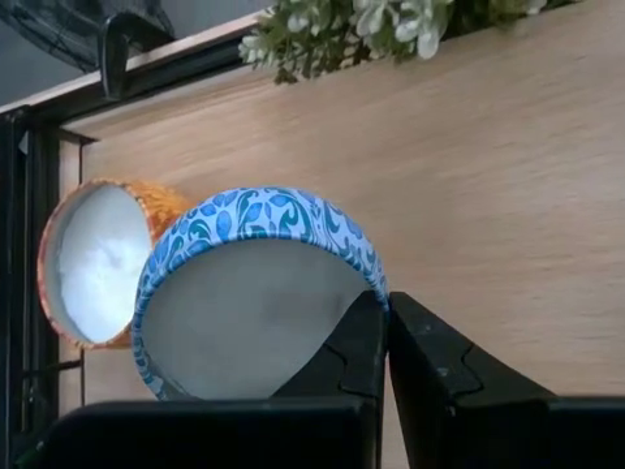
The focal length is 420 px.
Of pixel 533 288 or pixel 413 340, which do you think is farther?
pixel 533 288

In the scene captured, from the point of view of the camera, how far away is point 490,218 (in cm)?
12.4

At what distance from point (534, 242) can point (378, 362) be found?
0.08 meters

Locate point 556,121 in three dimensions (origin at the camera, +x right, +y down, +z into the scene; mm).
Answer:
(72, -33, 117)

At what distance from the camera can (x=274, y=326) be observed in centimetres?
11.3

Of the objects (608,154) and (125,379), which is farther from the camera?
(125,379)

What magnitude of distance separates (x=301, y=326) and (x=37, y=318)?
42.1 cm

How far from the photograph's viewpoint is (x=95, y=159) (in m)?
0.21

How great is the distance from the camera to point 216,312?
0.367 feet

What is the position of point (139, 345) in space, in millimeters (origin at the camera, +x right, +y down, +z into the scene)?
(-43, 28, 109)

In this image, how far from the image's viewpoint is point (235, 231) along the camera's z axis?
0.292 feet

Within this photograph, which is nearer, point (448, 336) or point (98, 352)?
point (448, 336)

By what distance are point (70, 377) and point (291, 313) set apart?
1.324 ft

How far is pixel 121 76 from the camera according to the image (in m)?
0.39

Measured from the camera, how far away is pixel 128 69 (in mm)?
392

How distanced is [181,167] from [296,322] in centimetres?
10.1

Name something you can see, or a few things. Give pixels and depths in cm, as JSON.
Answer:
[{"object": "blue patterned bowl", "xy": [251, 305], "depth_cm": 11.1}, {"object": "orange patterned bowl", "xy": [100, 261], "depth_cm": 15.2}]

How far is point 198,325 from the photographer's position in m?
0.11
